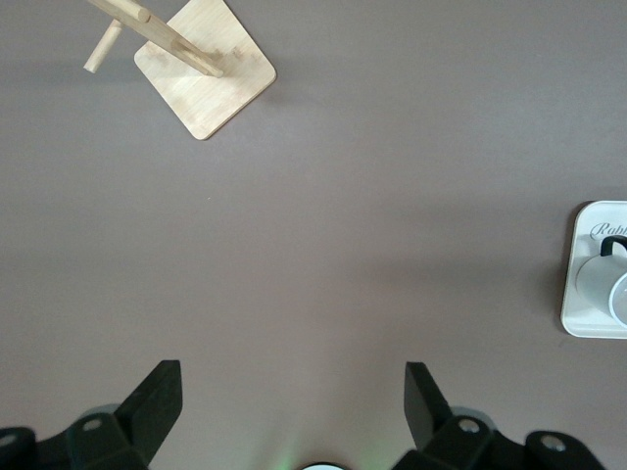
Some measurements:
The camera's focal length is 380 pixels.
**Question:** What depth does the camera see the point at (437, 170) at? (Unit: cm) Round it.
**Answer:** 58 centimetres

**Question:** Can you estimate how far the point at (590, 159) is from the point at (557, 70)? (Unit: cm) Round it.
**Answer:** 14 centimetres

**Question:** Quick one: depth of the point at (557, 70)? (Unit: cm) Round it.
**Answer:** 54 centimetres

